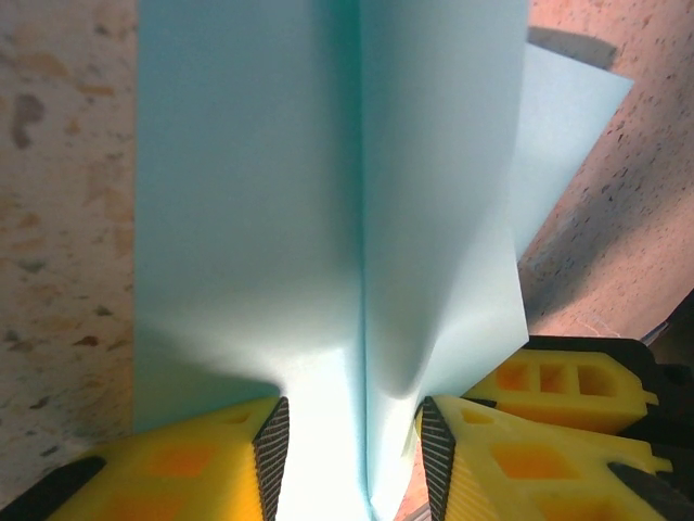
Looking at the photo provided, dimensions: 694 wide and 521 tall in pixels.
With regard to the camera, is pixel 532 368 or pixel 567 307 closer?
pixel 532 368

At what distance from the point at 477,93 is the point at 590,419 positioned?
0.102 metres

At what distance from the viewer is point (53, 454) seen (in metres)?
0.063

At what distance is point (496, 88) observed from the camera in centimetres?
6.8

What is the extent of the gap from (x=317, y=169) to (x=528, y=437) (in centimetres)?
5.5

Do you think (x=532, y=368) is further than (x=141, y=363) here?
Yes

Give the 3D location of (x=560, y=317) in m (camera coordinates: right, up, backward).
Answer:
(0.101, -0.027, -0.199)

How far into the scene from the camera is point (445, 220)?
2.99 inches

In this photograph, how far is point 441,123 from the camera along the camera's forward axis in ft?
0.212

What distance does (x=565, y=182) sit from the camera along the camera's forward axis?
110 millimetres

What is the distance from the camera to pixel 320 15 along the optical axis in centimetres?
4.8

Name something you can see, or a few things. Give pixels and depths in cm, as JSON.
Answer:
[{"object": "paper", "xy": [270, 194], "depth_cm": 5.9}]

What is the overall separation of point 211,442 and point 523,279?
0.109 meters

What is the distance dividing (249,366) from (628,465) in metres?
0.063

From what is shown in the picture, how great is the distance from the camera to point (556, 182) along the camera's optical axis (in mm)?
106

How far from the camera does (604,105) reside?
0.320 ft

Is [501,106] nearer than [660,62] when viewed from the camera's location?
Yes

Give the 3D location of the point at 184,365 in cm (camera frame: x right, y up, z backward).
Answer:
(-2.6, -1.7, -6.9)
